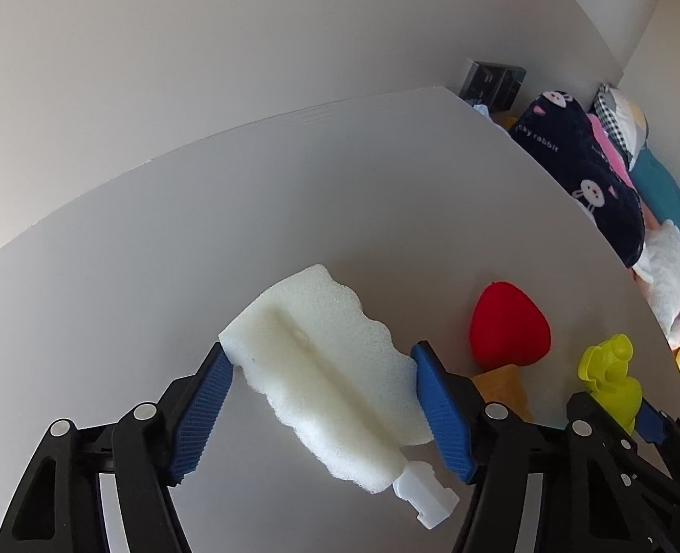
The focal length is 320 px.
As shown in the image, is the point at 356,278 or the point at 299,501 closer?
the point at 299,501

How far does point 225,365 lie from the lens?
4.19 inches

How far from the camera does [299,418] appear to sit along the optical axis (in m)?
0.096

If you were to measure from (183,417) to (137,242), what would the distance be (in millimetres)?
107

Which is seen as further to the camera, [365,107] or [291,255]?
[365,107]

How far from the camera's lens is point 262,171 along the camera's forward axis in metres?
0.176

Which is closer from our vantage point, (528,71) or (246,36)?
(246,36)

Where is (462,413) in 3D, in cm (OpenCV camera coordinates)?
(3.4, 3.7, 7.6)

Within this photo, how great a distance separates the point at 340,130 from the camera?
8.22 inches

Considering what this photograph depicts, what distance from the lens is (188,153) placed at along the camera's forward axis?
17.3 cm

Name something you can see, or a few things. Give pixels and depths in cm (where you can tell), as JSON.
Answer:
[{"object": "white foam block", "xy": [322, 365], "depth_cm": 10.5}, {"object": "grey table", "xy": [270, 196], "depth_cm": 16.7}, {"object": "yellow-green case", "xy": [611, 376]}, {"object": "red toy", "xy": [508, 330], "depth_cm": 12.8}]

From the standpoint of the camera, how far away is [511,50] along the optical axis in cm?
30.4

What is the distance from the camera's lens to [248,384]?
119mm

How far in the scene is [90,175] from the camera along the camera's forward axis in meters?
0.140

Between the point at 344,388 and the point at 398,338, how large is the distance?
4.7cm

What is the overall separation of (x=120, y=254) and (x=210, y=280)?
5.4 centimetres

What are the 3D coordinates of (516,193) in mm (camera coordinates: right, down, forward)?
(142, -66, 220)

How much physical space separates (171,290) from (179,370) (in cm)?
3.8
